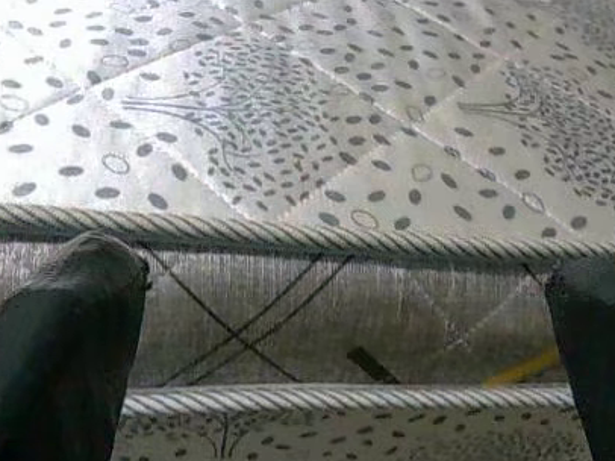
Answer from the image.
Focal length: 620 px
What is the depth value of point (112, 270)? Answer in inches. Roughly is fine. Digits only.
3
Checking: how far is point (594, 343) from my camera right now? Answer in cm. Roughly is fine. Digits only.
9
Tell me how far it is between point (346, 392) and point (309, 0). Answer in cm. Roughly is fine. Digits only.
22
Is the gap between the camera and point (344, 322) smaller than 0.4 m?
yes
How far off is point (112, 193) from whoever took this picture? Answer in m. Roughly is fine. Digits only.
0.23
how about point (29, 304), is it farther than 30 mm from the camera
yes
